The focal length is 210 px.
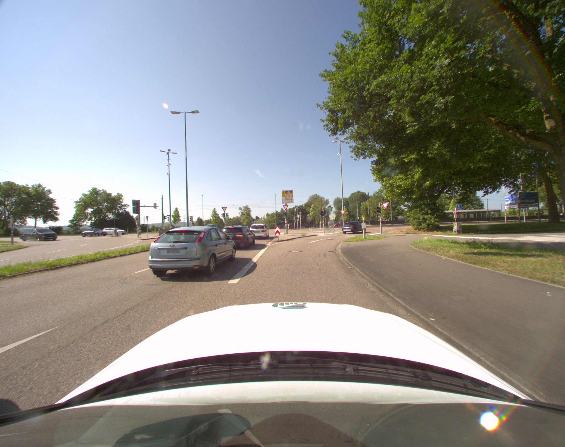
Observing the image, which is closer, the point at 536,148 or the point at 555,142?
the point at 555,142

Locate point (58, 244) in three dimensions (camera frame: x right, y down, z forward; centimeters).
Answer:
(-2857, 271, 2652)

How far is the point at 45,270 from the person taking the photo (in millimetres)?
7351

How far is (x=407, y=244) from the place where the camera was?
1112cm

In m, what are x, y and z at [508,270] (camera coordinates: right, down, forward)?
(5.35, 1.15, 5.10)

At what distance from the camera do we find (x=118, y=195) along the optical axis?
233 ft

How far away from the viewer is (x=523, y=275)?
15.4 ft

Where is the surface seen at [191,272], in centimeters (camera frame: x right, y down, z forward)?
(-262, 138, 584)

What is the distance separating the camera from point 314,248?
12843mm

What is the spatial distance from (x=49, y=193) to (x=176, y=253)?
97.7m

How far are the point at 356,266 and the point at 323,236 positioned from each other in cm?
1640

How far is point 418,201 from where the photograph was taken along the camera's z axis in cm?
2579

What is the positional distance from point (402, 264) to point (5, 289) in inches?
408

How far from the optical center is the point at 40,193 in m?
66.4

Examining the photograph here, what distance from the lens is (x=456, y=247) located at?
9.39 meters

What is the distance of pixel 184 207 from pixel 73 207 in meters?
72.1

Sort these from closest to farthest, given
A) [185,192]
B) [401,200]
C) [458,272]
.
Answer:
[458,272] → [185,192] → [401,200]

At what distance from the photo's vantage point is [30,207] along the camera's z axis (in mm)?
66646

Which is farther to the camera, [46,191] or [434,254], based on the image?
[46,191]

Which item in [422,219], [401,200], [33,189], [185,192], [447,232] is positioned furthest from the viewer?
[33,189]

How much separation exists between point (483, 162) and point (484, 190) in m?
8.28

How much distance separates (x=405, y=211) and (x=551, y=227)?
14.2 m

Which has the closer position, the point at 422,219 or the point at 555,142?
the point at 555,142
